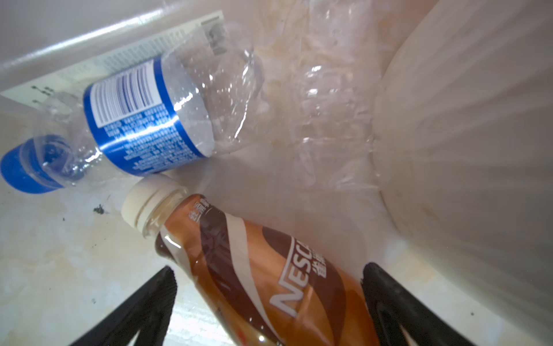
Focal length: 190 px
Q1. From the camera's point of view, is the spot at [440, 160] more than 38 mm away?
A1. yes

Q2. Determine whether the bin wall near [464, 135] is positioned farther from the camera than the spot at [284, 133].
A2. no

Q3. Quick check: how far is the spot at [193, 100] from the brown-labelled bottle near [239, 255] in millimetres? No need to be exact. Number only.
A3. 71

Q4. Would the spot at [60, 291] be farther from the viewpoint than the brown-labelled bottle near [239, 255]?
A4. yes

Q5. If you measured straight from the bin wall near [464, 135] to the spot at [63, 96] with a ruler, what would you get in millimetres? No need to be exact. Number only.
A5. 201

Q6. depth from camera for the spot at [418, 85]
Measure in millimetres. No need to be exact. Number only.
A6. 100

